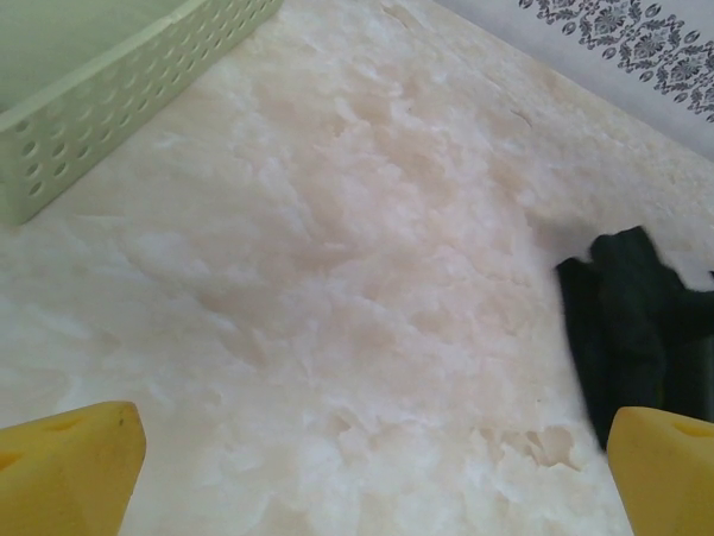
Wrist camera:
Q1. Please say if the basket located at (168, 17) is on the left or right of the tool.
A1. left

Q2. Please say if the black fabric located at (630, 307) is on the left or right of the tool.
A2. right

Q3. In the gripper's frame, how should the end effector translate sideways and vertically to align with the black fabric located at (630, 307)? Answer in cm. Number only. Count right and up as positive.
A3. 17.0, -9.3

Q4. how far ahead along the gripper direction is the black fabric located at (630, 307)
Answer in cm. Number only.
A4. 19.6

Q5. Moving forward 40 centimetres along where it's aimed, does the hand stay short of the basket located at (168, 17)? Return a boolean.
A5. False

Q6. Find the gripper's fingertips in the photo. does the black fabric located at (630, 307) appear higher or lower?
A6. Higher

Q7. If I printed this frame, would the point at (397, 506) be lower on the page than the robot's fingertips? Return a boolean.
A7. True

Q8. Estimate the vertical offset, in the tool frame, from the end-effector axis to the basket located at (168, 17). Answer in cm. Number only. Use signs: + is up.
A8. 7.8

